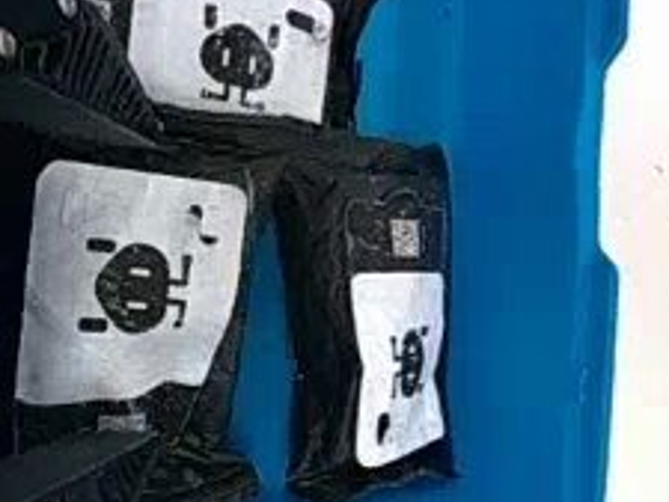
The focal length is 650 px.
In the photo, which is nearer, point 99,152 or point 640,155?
point 99,152

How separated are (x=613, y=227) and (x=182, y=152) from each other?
0.876ft

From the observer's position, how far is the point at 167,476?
0.197 metres

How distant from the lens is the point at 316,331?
8.84 inches

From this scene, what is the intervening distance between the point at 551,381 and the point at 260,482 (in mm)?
116

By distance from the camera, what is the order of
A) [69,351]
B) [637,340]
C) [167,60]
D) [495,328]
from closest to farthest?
[69,351] < [167,60] < [495,328] < [637,340]

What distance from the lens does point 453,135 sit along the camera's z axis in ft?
0.945

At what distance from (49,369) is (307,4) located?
14.2 centimetres

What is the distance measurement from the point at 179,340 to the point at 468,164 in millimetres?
160

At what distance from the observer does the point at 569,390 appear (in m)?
0.239

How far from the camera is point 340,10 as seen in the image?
0.233 metres

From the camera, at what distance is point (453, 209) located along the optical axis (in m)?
0.286

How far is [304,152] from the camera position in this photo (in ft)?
0.716

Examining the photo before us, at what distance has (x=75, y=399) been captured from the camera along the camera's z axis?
16.1cm

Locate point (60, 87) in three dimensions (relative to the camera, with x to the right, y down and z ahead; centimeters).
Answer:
(-5.5, -3.3, 13.7)

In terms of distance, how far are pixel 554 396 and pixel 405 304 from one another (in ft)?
0.228

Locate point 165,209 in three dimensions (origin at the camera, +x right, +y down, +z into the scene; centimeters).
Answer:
(-4.4, -1.1, 17.2)

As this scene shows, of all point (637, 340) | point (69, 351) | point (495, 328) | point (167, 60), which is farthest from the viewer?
point (637, 340)

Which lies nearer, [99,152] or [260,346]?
[99,152]

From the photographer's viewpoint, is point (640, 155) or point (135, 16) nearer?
point (135, 16)

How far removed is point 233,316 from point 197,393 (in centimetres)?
2.4

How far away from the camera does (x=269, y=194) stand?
206 mm

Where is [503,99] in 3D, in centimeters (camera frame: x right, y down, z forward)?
(7.2, -6.4, 27.3)
